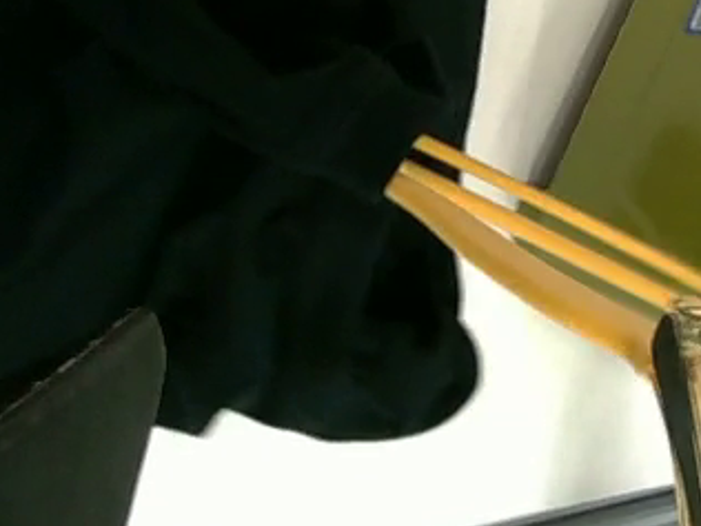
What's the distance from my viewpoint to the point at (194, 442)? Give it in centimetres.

That's 40.2 cm.

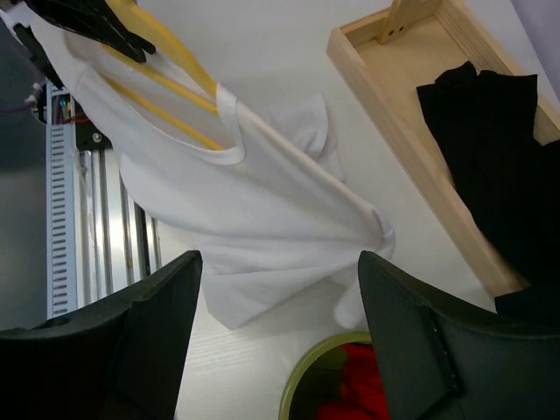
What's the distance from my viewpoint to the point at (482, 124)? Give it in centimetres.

That's 52.9 cm.

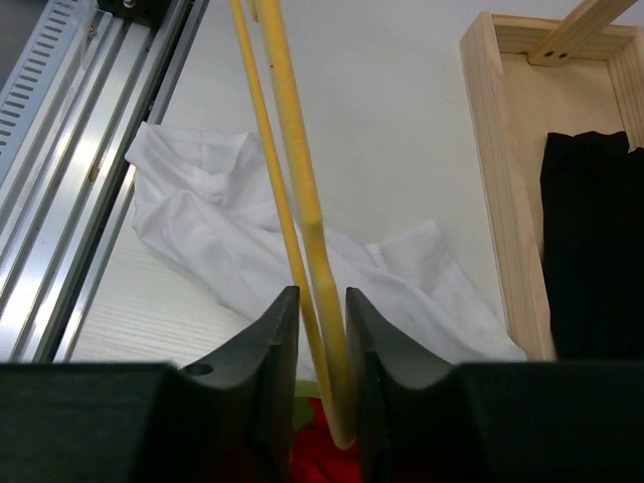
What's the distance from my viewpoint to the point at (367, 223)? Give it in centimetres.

That's 43.9 cm.

